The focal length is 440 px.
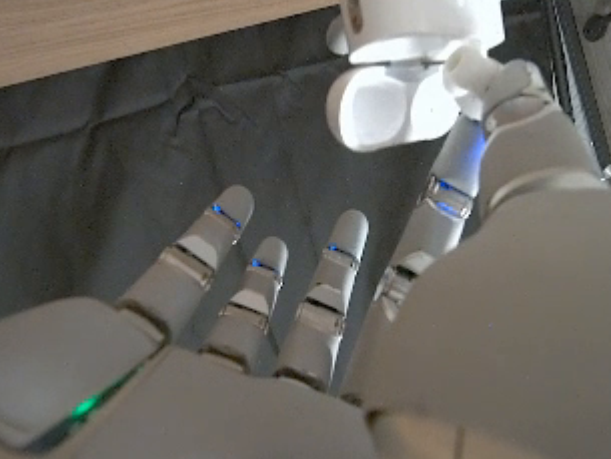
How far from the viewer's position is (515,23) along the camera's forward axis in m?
0.91

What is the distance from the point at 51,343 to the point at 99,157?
47.0 centimetres

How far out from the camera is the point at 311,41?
638mm

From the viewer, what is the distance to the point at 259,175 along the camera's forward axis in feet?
1.93

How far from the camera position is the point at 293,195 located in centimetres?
61.0

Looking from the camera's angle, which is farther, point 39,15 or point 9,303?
point 9,303

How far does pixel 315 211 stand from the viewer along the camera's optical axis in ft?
2.05

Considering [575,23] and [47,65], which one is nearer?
[47,65]

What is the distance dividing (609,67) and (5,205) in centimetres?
200.1

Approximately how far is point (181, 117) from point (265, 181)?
12.1 centimetres

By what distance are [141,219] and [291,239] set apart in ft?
0.62

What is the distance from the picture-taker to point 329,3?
624 mm

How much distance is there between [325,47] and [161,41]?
0.24 m

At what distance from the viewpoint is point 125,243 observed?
0.50m

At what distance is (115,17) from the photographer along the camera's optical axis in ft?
1.40

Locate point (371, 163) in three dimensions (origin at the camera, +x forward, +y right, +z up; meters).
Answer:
(0.679, 0.101, 0.089)

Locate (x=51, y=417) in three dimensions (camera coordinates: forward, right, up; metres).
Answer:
(0.061, -0.035, -0.024)

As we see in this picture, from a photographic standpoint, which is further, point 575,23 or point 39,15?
point 575,23

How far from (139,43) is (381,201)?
0.37 m

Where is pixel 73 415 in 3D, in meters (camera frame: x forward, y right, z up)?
(0.063, -0.033, -0.025)

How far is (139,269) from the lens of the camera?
1.657 feet

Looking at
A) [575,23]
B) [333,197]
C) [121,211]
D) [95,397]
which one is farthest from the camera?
[575,23]

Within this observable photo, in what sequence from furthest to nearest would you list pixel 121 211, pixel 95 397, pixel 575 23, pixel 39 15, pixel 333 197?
1. pixel 575 23
2. pixel 333 197
3. pixel 121 211
4. pixel 39 15
5. pixel 95 397
